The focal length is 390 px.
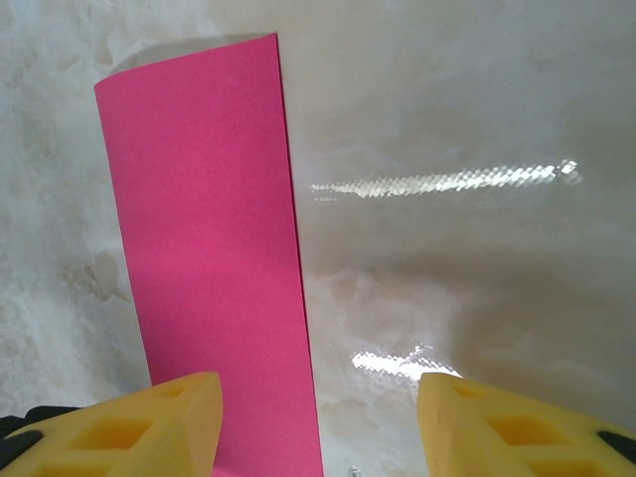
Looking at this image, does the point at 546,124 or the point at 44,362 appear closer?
the point at 546,124

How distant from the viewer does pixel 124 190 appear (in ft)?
0.566

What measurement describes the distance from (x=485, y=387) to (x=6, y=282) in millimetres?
375

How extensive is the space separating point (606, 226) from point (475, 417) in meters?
0.044

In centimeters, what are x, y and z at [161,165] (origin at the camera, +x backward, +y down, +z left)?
(-15.3, -3.0, 6.1)

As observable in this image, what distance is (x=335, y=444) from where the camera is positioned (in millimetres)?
132

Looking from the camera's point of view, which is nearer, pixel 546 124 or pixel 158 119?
pixel 546 124

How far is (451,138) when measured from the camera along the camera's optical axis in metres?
0.087

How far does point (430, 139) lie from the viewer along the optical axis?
0.090 meters

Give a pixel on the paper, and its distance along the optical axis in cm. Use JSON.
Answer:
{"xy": [210, 258], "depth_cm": 14.8}

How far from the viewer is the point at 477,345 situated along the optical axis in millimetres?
95

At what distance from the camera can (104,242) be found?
0.646ft

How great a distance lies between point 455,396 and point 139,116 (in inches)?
5.81

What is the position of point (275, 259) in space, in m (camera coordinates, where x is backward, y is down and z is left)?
(-0.128, 0.006, 0.014)

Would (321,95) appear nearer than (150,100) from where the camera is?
Yes

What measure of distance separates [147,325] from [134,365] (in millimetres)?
37

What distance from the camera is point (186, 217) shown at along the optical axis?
15.1 centimetres

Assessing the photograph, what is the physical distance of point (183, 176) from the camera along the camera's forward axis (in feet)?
0.479
